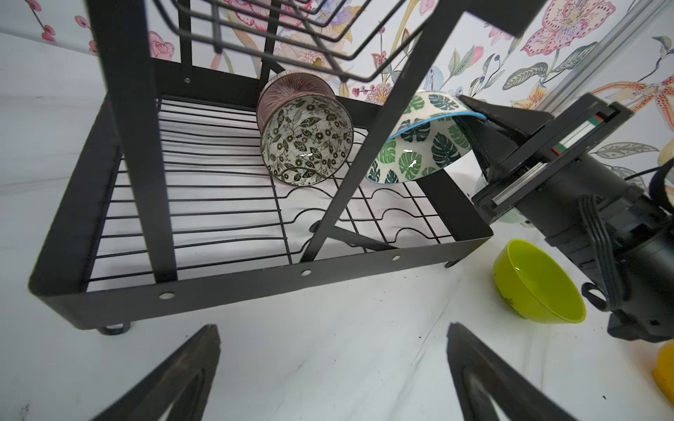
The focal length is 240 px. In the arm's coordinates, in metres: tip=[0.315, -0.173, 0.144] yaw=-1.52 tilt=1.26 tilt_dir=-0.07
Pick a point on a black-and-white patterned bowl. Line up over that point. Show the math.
Black-and-white patterned bowl: at (308, 144)
Where the gripper would land: (273, 397)
Gap right in the image: about -0.002 m
Gap up in the image: about 0.268 m
Image right, in the arm's axes = (cos(yaw), sin(yaw)) = (cos(-1.52), sin(-1.52)) = (0.051, -0.999)
Image up, in the arm's axes = (-sin(yaw), cos(yaw)) = (0.999, 0.051)
Move = gap right * image right + gap up * image up = -0.002 * (0.051, -0.999) + 0.268 * (0.999, 0.051) = (0.268, 0.016) m
Goal = tip + move = (0.315, -0.173) + (0.268, 0.016) = (0.583, -0.157) m
Length of the move = sqrt(0.268^2 + 0.016^2) = 0.268 m
Lined up to begin with (within 0.02 m)? 0.268 >= 0.02, so no
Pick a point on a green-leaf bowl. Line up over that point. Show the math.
Green-leaf bowl: at (420, 145)
Where the gripper would land: (273, 397)
Gap right in the image: about 0.119 m
Gap up in the image: about 0.217 m
Image right, in the arm's axes = (cos(yaw), sin(yaw)) = (cos(-1.52), sin(-1.52)) = (0.051, -0.999)
Image up, in the arm's axes = (-sin(yaw), cos(yaw)) = (0.999, 0.051)
Move = gap right * image right + gap up * image up = 0.119 * (0.051, -0.999) + 0.217 * (0.999, 0.051) = (0.223, -0.108) m
Goal = tip + move = (0.315, -0.173) + (0.223, -0.108) = (0.538, -0.281) m
Length of the move = sqrt(0.223^2 + (-0.108)^2) = 0.248 m
Lined up to begin with (within 0.02 m)? 0.248 >= 0.02, so no
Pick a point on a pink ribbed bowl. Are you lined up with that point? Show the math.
Pink ribbed bowl: at (291, 91)
Where the gripper would land: (273, 397)
Gap right in the image: about -0.040 m (measured in the arm's xy plane; from this camera angle, the point appears right of the landing spot)
Gap up in the image: about 0.260 m
Image right, in the arm's axes = (cos(yaw), sin(yaw)) = (cos(-1.52), sin(-1.52)) = (0.051, -0.999)
Image up, in the arm's axes = (-sin(yaw), cos(yaw)) = (0.999, 0.051)
Move = gap right * image right + gap up * image up = -0.040 * (0.051, -0.999) + 0.260 * (0.999, 0.051) = (0.258, 0.053) m
Goal = tip + move = (0.315, -0.173) + (0.258, 0.053) = (0.573, -0.120) m
Length of the move = sqrt(0.258^2 + 0.053^2) = 0.263 m
Lined up (within 0.02 m)? 0.263 >= 0.02, so no
